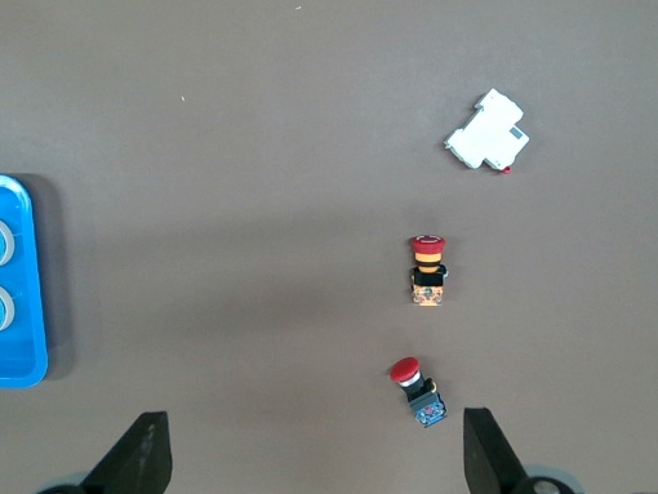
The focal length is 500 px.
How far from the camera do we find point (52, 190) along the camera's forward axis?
0.618 meters

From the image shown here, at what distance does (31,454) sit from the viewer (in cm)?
69.0

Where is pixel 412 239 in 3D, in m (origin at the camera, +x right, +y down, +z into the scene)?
(0.098, -0.009, 0.585)

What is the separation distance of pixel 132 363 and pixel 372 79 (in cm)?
46.1

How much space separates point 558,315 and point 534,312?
0.028m

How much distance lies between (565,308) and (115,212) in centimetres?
55.4

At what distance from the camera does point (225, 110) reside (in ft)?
1.900

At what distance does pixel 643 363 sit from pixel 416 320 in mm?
279

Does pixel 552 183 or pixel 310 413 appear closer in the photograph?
pixel 552 183

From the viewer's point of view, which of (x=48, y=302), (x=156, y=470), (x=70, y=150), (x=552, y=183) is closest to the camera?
(x=156, y=470)

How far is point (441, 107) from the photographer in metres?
0.554

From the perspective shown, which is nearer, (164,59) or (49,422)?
(164,59)

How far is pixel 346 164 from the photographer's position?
22.70 inches

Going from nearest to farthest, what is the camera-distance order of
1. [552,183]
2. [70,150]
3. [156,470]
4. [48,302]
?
[156,470], [552,183], [70,150], [48,302]

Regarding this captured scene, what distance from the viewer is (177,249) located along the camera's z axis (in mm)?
616

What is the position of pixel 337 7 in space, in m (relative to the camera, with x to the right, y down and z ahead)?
(0.009, -0.266, 0.545)

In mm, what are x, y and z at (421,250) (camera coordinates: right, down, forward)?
(104, 4, 559)

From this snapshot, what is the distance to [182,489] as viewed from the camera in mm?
678

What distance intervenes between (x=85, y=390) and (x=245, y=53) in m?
0.474

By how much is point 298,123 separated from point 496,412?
1.398ft

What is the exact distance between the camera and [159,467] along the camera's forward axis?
0.144m

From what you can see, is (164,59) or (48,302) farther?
(48,302)

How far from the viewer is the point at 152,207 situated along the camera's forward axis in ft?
2.000
